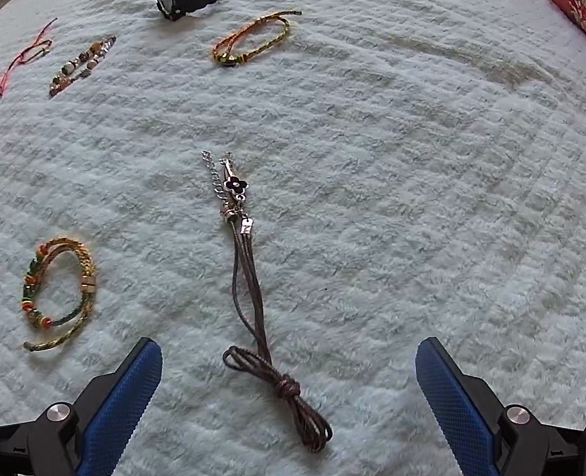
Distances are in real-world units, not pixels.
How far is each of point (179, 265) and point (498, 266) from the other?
0.498ft

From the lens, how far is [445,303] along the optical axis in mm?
135

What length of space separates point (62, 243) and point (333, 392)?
0.152 metres

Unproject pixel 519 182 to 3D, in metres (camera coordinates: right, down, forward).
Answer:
(0.133, -0.035, 0.163)

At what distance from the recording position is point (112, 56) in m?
0.230

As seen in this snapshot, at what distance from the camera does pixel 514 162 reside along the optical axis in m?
0.169

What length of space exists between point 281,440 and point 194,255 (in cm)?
8.8

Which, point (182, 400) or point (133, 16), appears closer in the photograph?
point (182, 400)

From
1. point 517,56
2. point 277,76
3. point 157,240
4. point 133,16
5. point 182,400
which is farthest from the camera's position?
point 133,16

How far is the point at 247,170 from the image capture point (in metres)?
0.167

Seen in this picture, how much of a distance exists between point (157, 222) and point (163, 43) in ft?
0.577

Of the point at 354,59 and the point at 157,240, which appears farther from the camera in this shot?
the point at 354,59

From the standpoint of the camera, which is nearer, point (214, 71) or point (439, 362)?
point (439, 362)

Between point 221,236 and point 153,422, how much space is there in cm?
8.9

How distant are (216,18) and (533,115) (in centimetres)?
26.8

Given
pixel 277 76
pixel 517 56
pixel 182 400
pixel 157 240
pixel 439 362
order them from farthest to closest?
1. pixel 517 56
2. pixel 277 76
3. pixel 157 240
4. pixel 182 400
5. pixel 439 362

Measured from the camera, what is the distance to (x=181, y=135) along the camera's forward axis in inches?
7.13

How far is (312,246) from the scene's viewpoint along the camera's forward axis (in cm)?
14.8

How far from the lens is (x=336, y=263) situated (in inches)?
5.68

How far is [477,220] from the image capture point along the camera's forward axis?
0.153 metres

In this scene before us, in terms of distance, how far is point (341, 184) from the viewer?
163 mm

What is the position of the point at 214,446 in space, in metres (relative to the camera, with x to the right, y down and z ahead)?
(-0.031, 0.082, 0.111)

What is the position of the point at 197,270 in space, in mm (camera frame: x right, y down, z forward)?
(-42, 14, 144)
